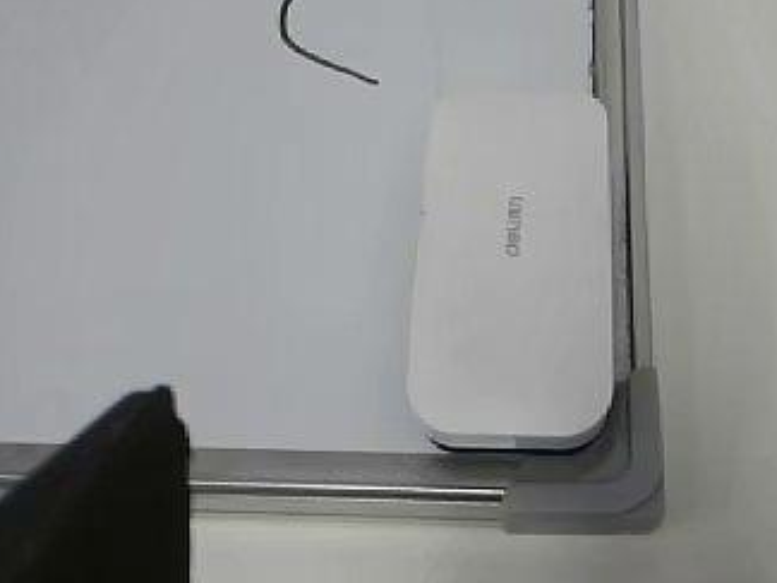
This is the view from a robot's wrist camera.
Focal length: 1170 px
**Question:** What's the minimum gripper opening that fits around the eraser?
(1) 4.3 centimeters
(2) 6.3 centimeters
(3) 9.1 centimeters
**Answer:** (2)

